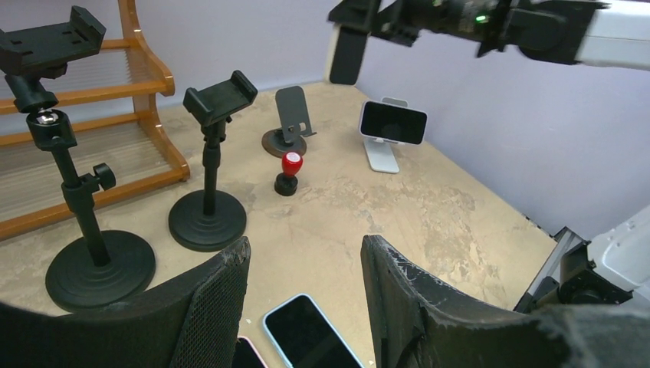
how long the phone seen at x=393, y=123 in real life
14.5 cm.
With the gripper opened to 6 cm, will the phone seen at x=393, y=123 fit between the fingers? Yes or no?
No.
